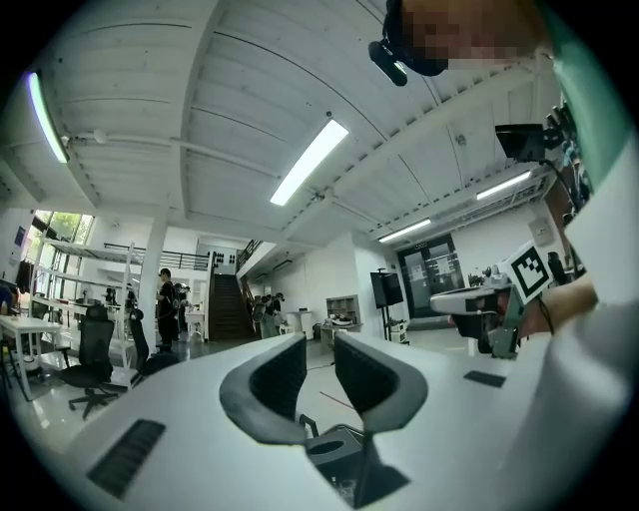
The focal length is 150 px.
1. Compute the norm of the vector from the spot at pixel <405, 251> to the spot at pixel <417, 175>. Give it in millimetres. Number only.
3190
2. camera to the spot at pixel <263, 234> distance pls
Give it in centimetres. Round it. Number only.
312
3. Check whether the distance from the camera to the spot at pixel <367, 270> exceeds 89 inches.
Yes
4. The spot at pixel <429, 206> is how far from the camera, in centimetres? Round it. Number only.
272
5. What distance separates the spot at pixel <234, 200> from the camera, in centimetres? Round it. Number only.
223
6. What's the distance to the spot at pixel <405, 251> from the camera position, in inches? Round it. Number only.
181
